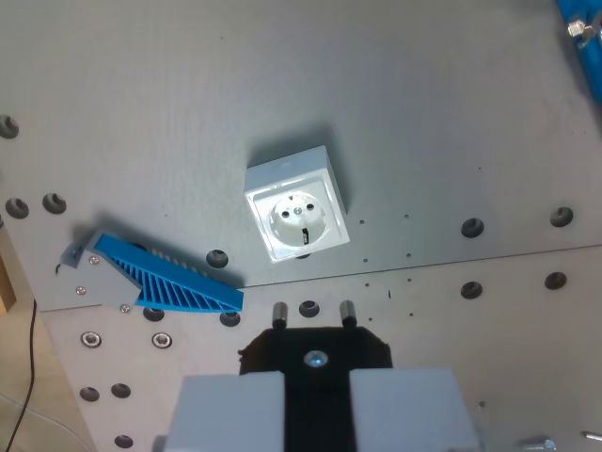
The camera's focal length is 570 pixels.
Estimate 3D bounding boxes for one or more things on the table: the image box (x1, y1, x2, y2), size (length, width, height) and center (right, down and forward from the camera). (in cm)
- white power socket: [245, 146, 349, 262]; [6.2, 6.2, 5.2]; [-0.1, -1.9, 42.2] cm
- blue plastic bracket: [94, 234, 244, 313]; [12.1, 3.4, 3.5]; [-10.9, 4.4, 46.4] cm

